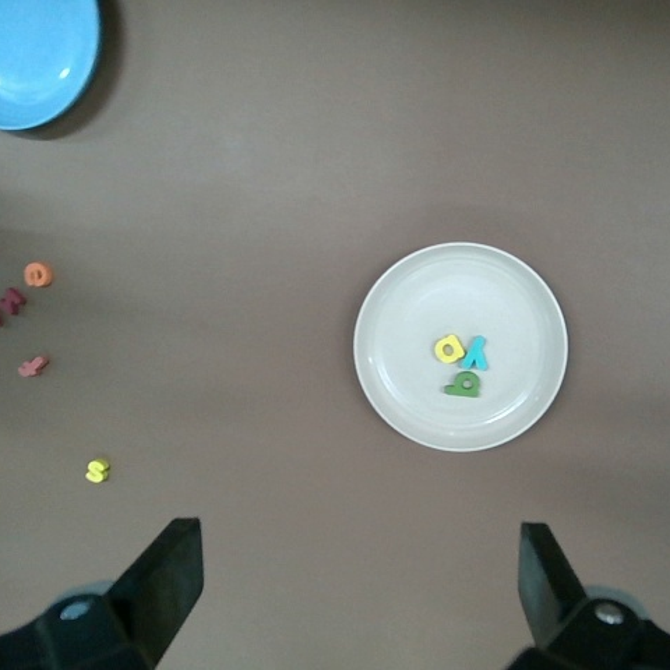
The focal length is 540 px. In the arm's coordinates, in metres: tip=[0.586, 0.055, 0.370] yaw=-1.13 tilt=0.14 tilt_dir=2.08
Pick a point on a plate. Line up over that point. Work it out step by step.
Plate: at (464, 289)
Spot straight below the gripper: (440, 352)
Error right in the picture ≈ 0.022 m
Error up in the picture ≈ 0.059 m
Picture right, in the arm's axes = (cos(yaw), sin(yaw)) = (cos(-1.13), sin(-1.13)) = (0.427, -0.904)
Picture up, in the arm's axes = (-sin(yaw), cos(yaw)) = (0.904, 0.427)
Move = error right × picture right + error up × picture up = 0.022 × (0.427, -0.904) + 0.059 × (0.904, 0.427) = (0.063, 0.005) m
Goal = tip + move = (0.586, 0.055) + (0.063, 0.005) = (0.649, 0.060) m
Distance to move = √(0.063² + 0.005²) = 0.063 m
Lined up before the move (within 0.02 m)? 0.063 ≥ 0.02, so no
